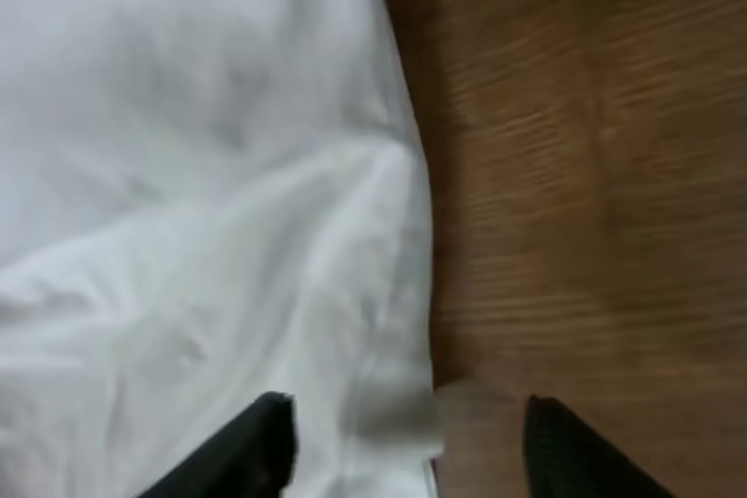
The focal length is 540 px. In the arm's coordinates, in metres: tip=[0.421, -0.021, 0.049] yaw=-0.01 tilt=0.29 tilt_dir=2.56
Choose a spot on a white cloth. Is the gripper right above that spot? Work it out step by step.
White cloth: at (156, 196)
Going straight down, the gripper lands at: (462, 292)
Error right in the picture ≈ -0.097 m
Error up in the picture ≈ 0.021 m
Picture right, in the arm's axes = (cos(yaw), sin(yaw)) = (cos(-0.01), sin(-0.01)) = (1.000, -0.010)
Picture up, in the arm's axes = (-sin(yaw), cos(yaw)) = (0.010, 1.000)
Move = error right · picture right + error up · picture up = -0.097 · (1.000, -0.010) + 0.021 · (0.010, 1.000) = (-0.097, 0.022) m
Target = tip + move = (0.421, -0.021) + (-0.097, 0.022) = (0.324, 0.001) m
Distance to move = √((-0.097)² + 0.022²) = 0.099 m
Lined up (within 0.02 m)? 0.099 ≥ 0.02, so no
